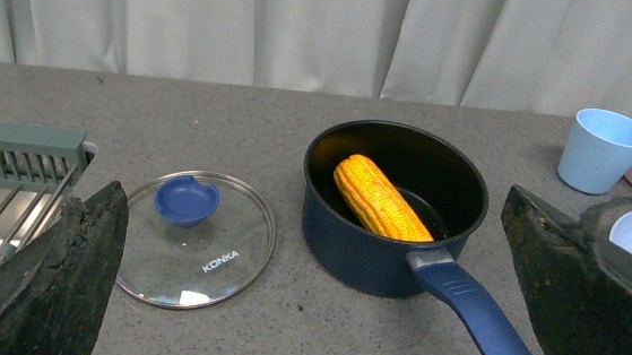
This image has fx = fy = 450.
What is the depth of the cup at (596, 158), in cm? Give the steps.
True size ≈ 10.4 cm
Edges: (585, 191), (614, 112)
Apparent size = √((614 − 585)² + (191 − 112)²) = 84 px
Depth = focal length × true size ÷ apparent size = 450 × 10.4 ÷ 84 = 55.7 cm
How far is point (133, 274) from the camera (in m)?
0.41
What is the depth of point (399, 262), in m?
0.37
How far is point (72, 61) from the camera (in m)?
0.72
